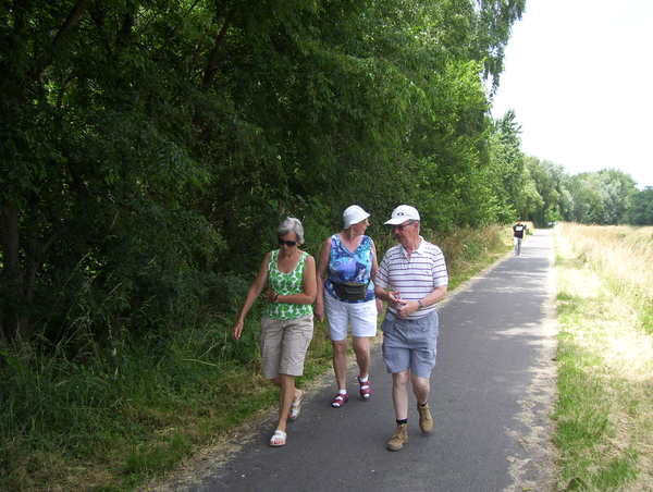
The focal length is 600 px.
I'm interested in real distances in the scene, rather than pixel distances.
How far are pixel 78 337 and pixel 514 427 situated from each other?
13.2 ft

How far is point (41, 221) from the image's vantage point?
592cm

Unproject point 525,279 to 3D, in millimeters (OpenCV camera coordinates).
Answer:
(5896, 985, 17703)

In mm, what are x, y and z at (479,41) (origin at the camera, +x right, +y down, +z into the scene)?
(6250, -8340, 24375)

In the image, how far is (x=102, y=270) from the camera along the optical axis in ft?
19.9

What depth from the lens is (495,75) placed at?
27281 mm

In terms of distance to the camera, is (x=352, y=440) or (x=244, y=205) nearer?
(x=352, y=440)

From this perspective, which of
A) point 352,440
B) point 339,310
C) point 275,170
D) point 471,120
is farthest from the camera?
point 471,120

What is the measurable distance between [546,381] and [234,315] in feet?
12.8

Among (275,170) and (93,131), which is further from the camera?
(275,170)

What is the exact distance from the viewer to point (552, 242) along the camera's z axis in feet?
151

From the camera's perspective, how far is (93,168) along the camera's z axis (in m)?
5.59

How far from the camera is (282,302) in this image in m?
4.75

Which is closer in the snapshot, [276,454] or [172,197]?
[276,454]

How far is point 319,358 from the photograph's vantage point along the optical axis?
7406 millimetres

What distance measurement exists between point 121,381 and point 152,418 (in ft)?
1.68

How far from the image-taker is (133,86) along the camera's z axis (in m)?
6.36

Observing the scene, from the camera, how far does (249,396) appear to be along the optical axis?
19.0ft

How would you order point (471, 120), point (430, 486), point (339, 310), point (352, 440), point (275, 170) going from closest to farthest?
point (430, 486) → point (352, 440) → point (339, 310) → point (275, 170) → point (471, 120)

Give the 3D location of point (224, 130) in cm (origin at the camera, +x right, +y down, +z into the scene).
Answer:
(-121, -138, 708)

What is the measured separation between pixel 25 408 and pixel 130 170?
2171mm

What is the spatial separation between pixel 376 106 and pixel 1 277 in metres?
5.16

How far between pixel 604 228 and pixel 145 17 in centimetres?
3997
